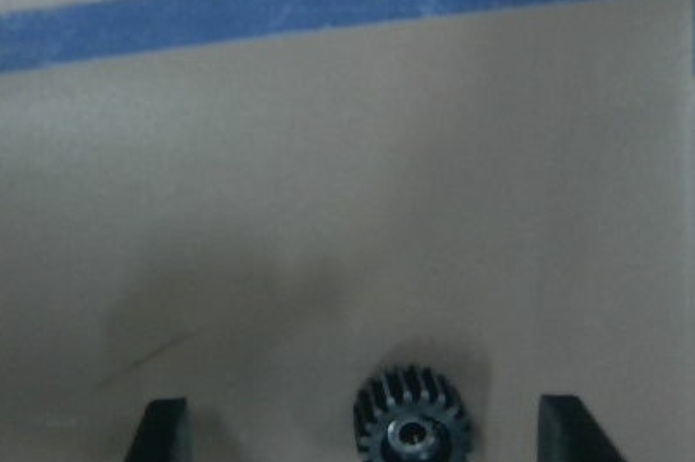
Sideways, where's the gear compared to the fingertips? In cm, please.
right 0.9
Is the gear higher or lower than the gripper's aim point in the wrist camera, and by what distance? In cm, please.
up 0.6
How far does the gear lie from the point of view of this shot? In cm, please. Number only.
15.3
